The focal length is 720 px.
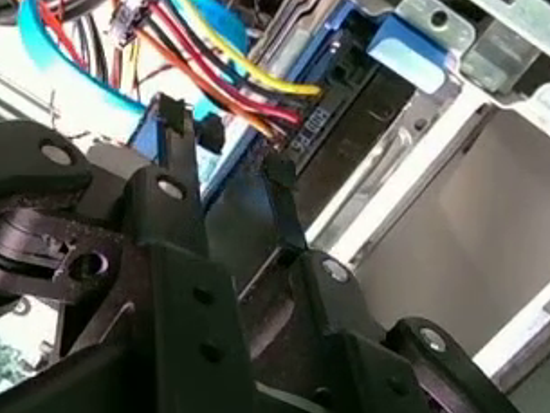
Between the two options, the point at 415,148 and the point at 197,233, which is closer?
the point at 197,233

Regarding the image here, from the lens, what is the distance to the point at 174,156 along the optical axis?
0.440 feet

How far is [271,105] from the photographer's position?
169 mm

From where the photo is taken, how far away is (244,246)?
14.7 centimetres

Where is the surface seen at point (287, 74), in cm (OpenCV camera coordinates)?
(0.3, -3.2, 17.5)

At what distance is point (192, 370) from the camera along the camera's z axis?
7.8 centimetres

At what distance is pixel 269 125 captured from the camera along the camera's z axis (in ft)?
0.560

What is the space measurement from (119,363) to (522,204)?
0.654ft

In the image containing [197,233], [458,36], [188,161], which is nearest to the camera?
[197,233]

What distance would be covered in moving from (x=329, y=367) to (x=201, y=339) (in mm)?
27

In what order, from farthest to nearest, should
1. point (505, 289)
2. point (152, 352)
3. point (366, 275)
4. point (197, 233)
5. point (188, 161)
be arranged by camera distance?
point (366, 275), point (505, 289), point (188, 161), point (197, 233), point (152, 352)

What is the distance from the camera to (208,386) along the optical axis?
0.077m

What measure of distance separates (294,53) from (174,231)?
0.079m

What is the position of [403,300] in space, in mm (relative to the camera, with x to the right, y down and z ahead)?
(50, 38, 296)

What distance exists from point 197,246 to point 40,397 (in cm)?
4.2

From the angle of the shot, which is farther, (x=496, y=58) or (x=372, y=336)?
(x=496, y=58)

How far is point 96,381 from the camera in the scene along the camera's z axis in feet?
0.257

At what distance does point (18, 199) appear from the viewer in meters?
0.097

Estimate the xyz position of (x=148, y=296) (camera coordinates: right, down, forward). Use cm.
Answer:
(-1.6, 1.1, 8.8)

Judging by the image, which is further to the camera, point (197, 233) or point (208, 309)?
point (197, 233)

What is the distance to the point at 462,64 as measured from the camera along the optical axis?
0.169 meters

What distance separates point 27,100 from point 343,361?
268 millimetres

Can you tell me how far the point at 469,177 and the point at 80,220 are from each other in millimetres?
226
